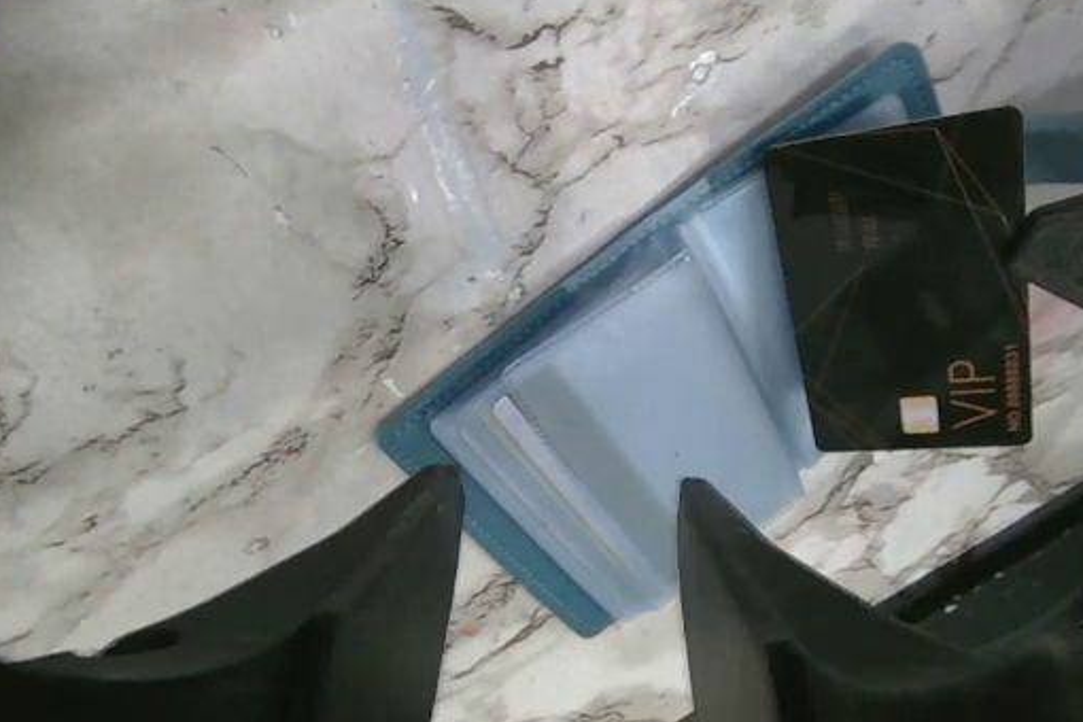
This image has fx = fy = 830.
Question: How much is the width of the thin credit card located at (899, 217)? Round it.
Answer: 5 cm

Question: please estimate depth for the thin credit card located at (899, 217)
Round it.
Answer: 19 cm

